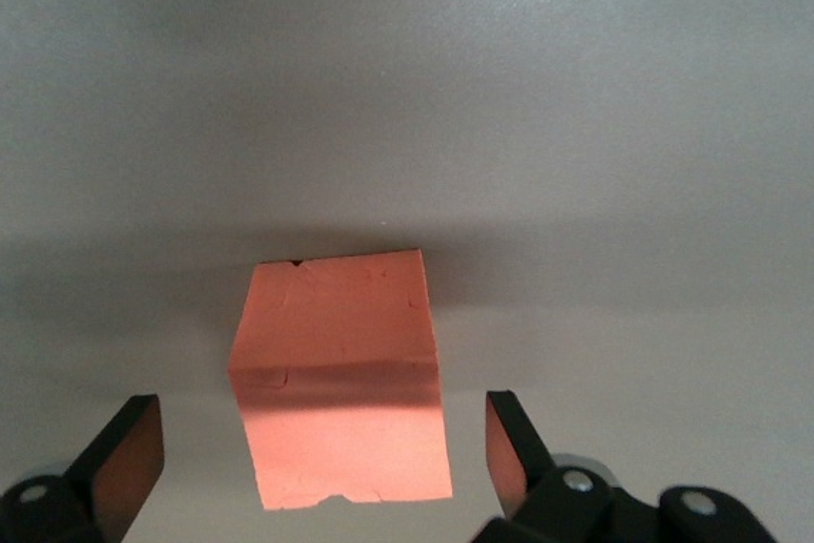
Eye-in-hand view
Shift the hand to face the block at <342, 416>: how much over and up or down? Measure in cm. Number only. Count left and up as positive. (-0.5, -0.1)
